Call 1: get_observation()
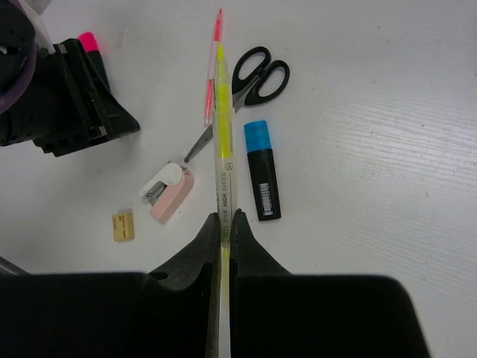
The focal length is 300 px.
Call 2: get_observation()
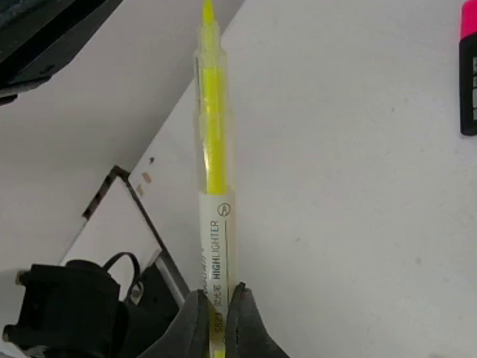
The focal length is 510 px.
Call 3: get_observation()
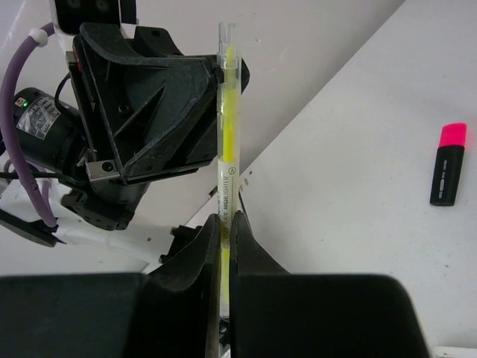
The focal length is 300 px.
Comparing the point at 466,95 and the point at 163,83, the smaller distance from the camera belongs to the point at 163,83.
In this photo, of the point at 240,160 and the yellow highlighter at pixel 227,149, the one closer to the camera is the yellow highlighter at pixel 227,149.
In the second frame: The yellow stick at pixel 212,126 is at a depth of 12.9 cm.
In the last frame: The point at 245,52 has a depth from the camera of 62.5 cm.
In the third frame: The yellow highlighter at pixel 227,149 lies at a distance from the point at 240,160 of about 63.1 cm.
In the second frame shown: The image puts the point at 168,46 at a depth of 68.7 cm.
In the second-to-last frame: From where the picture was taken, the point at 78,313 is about 39.3 cm away.
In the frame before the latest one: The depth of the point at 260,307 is 42.2 cm.
